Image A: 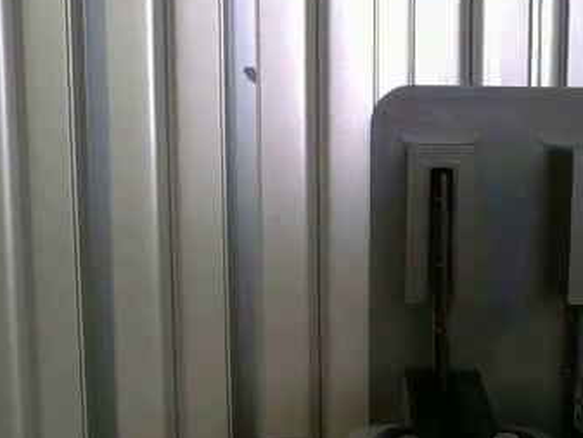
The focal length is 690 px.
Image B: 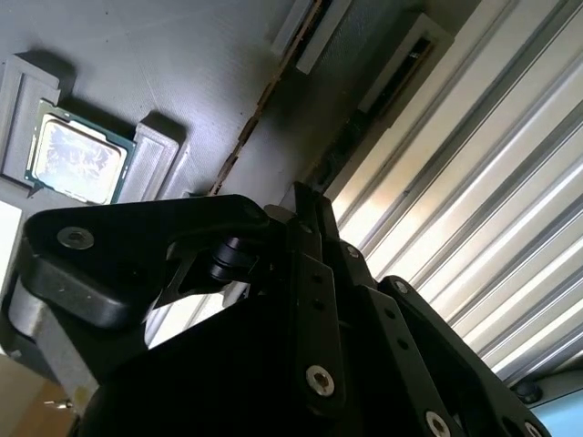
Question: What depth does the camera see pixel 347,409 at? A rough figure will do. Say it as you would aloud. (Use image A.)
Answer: one hundred eighty-five millimetres

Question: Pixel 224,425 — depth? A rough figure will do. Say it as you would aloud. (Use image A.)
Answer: one hundred ninety-one millimetres

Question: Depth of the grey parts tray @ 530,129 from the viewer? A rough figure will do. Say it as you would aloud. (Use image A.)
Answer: one hundred sixty millimetres

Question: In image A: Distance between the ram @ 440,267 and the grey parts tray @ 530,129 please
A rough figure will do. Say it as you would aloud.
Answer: forty millimetres

